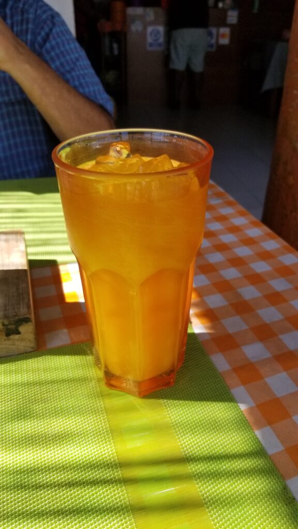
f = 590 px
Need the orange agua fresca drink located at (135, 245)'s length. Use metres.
0.159

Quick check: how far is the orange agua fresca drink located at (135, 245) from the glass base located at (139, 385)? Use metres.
0.092

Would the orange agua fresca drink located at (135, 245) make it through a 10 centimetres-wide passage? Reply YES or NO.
YES.

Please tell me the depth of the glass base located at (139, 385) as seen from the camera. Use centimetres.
37.0

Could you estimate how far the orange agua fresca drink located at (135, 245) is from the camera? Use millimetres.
338

